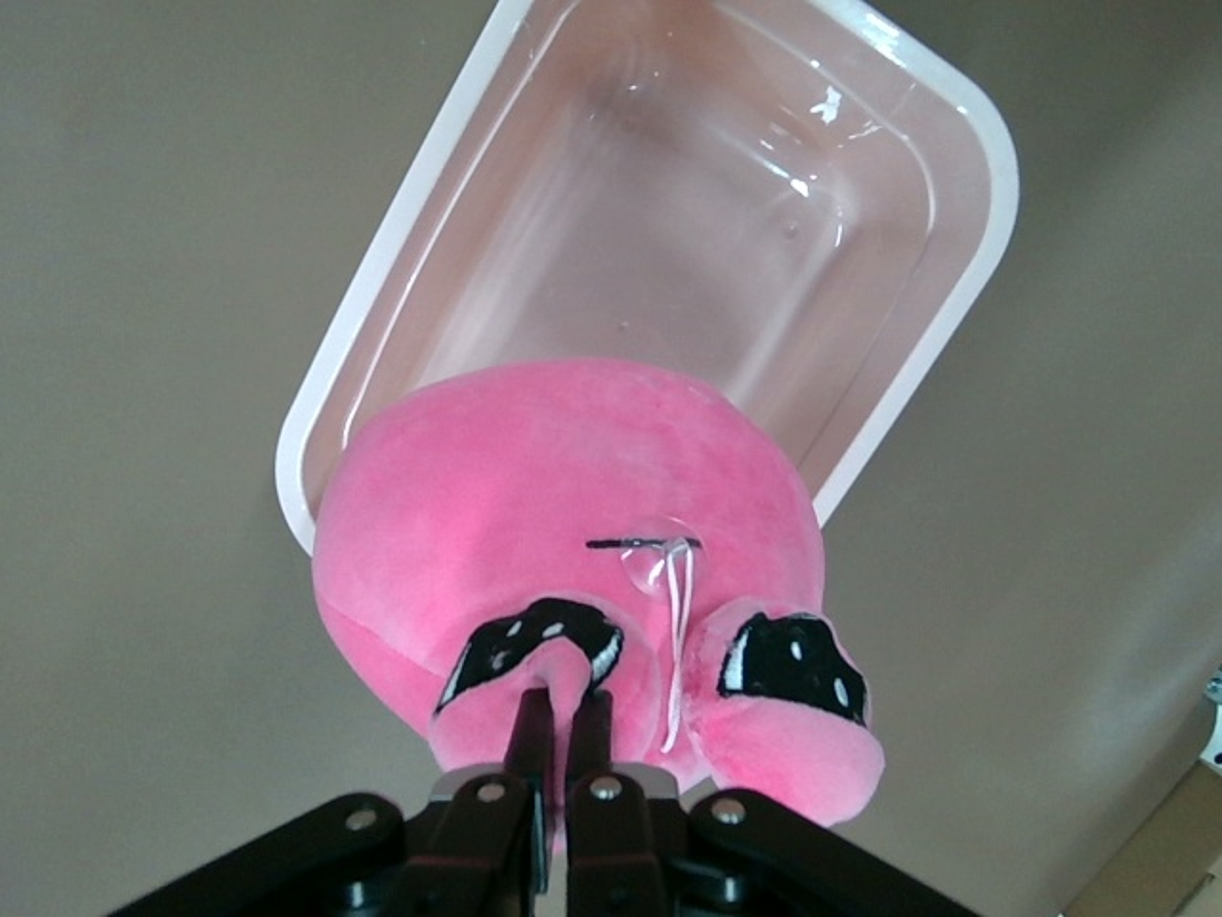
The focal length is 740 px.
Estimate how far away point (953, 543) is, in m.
0.500
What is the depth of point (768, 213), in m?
0.446
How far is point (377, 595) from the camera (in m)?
0.205
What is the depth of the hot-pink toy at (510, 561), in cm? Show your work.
Actual span ≈ 15.1 cm
Opposite edges: (317, 533), (820, 607)
Apparent span = √((820 − 317)² + (607 − 533)²) = 508 px
Depth = focal length × actual span ÷ apparent span = 740 × 15.1 ÷ 508 = 22.0 cm
